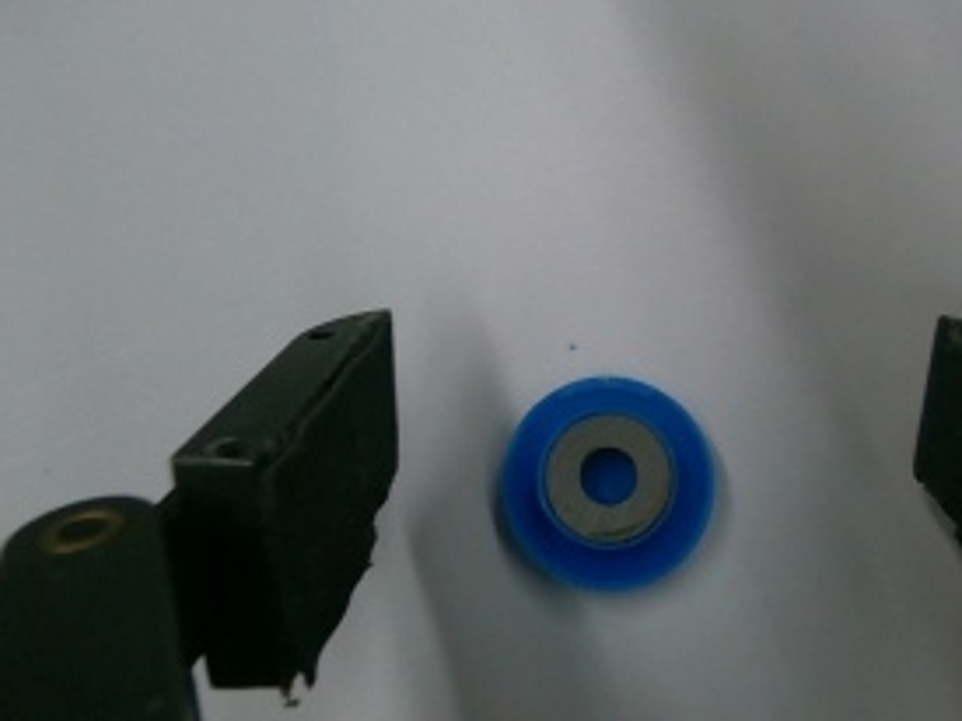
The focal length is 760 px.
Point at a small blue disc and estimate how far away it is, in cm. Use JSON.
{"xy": [606, 470], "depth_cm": 10.6}
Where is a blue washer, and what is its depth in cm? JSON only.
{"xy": [613, 568], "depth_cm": 10.1}
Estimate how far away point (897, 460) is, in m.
0.113
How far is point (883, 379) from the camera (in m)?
0.118
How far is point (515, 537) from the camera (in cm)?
10.9
